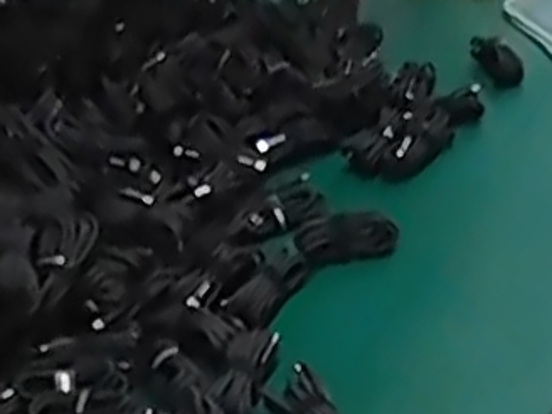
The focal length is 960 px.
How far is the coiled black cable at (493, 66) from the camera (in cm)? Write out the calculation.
Endpoints: (475, 36), (516, 87)
True size ≈ 6.7 cm
Size in pixels = √((516 - 475)² + (87 - 36)²) = 65 px
Depth = focal length · true size / size in pixels = 960 · 6.7 / 65 = 99.0 cm
